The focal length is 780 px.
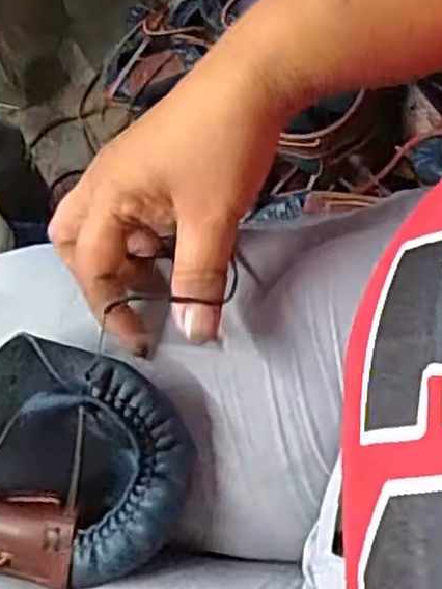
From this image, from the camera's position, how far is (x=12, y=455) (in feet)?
1.122

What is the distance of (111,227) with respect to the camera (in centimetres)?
32.9

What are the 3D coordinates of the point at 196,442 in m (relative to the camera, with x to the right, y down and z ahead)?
(-0.011, 0.064, 0.356)

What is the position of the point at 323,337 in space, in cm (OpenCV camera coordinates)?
(4.5, 1.8, 34.5)

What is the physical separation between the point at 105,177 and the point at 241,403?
0.115 meters

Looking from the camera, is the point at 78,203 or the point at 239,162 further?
the point at 78,203

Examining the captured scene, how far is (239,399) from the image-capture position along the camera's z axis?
35.0 cm

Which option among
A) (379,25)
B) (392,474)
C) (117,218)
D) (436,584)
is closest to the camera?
(436,584)

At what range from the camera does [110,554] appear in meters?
0.354

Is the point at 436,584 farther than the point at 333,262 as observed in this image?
No

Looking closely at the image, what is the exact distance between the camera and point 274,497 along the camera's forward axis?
1.183 feet

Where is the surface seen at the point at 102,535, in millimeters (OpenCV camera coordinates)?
(-51, 103, 355)

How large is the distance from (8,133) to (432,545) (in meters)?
0.631

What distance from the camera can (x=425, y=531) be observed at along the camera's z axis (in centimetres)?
21.6

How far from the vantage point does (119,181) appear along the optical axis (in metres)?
0.321

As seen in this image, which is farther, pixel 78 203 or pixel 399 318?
pixel 78 203

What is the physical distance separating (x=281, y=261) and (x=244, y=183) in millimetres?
62

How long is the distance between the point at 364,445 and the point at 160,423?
112 mm

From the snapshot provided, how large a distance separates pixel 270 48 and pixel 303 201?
399 mm

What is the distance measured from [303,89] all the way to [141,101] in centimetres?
53.8

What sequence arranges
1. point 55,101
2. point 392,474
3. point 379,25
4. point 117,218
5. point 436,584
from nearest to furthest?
point 436,584 → point 392,474 → point 379,25 → point 117,218 → point 55,101

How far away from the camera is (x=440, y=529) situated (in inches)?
8.38

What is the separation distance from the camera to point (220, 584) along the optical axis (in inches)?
14.17
